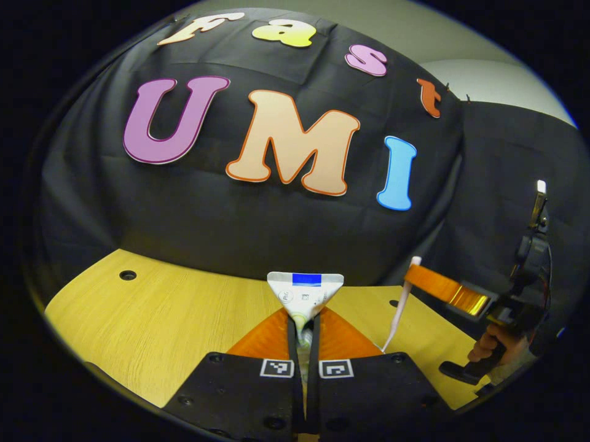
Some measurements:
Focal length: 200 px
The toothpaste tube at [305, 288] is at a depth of 121 mm.
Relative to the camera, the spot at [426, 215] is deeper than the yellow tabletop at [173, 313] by 363 mm.
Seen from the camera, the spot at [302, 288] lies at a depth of 121 mm.
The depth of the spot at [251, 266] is 586 mm.
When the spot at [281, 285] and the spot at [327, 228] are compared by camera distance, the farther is the spot at [327, 228].
